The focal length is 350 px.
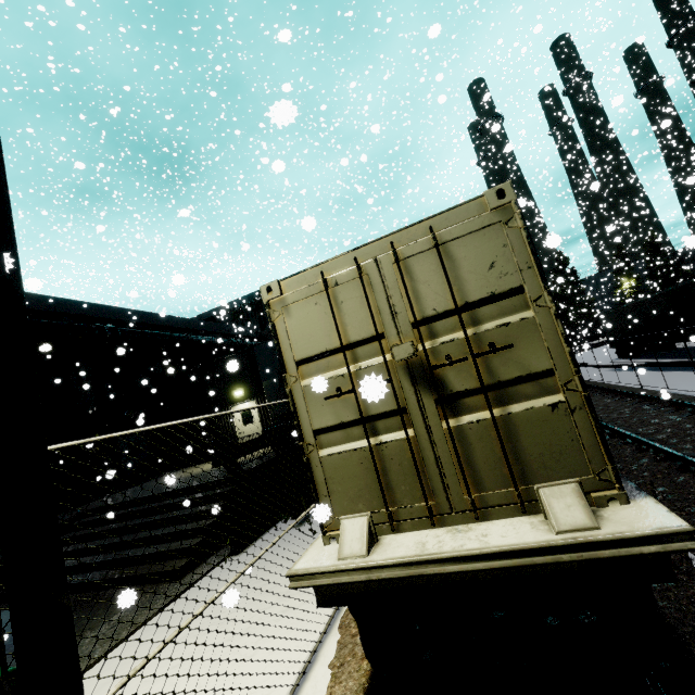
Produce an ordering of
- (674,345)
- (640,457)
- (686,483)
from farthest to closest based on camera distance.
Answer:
(674,345) → (640,457) → (686,483)

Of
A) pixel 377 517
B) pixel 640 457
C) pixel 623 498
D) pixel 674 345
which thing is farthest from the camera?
pixel 674 345

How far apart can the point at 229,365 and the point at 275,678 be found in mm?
3747

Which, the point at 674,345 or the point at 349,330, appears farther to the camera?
the point at 674,345

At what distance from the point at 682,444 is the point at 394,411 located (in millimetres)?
7648

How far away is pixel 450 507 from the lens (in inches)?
118

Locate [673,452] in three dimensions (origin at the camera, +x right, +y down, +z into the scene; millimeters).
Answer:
(5917, 1900, 6301)

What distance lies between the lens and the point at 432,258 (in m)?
3.14

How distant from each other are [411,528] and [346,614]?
2.81 meters

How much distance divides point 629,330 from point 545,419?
26.8 meters

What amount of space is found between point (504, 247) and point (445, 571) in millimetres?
2598

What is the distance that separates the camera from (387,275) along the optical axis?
326cm

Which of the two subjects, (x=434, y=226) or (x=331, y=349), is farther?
(x=331, y=349)

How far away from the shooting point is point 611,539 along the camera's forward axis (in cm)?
222

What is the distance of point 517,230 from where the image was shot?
2.90 meters

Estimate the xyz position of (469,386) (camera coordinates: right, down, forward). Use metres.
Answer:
(1.05, 0.33, 2.99)

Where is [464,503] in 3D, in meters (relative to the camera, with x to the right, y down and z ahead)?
(0.99, 1.33, 2.96)

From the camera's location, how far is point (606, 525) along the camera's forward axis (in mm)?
2357

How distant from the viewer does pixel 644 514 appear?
2.36m

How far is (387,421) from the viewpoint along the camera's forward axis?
10.7ft

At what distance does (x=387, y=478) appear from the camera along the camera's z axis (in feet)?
10.5

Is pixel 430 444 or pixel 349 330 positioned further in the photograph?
pixel 349 330

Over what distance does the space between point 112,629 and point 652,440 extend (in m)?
11.5
